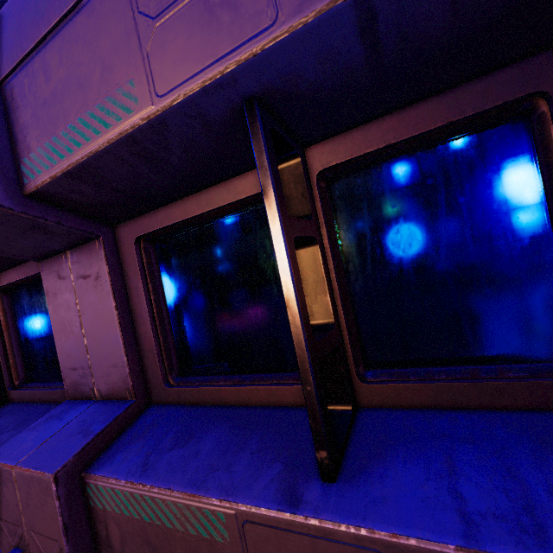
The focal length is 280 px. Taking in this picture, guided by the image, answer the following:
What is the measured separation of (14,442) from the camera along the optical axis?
197cm

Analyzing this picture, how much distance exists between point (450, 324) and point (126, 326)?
6.91 ft

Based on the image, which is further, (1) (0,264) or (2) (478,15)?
(1) (0,264)

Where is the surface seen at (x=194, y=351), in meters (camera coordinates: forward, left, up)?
(2.12, 0.63, -0.57)

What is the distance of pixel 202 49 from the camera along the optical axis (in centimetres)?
104

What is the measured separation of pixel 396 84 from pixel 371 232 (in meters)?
0.67

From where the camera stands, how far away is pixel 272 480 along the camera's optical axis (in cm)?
121

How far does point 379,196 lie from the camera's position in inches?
58.4

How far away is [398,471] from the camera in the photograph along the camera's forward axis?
3.56 feet

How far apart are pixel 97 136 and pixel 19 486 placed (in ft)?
6.88

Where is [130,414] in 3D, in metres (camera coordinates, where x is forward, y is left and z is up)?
(1.96, 1.04, -0.98)

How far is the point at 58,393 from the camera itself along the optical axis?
8.67ft

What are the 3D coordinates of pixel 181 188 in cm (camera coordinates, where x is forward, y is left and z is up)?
(171, 59, 54)

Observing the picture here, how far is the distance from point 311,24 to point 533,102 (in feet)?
3.18

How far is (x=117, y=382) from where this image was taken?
2066 mm

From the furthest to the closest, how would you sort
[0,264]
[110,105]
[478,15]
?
1. [0,264]
2. [110,105]
3. [478,15]

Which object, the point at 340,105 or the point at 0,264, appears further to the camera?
the point at 0,264

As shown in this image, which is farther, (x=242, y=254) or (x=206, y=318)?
(x=206, y=318)

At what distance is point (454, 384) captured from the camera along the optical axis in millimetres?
1257

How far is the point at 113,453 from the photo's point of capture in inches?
67.6

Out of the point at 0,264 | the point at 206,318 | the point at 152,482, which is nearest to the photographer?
the point at 152,482

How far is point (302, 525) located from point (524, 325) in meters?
1.29

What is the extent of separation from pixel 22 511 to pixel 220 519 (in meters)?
1.47
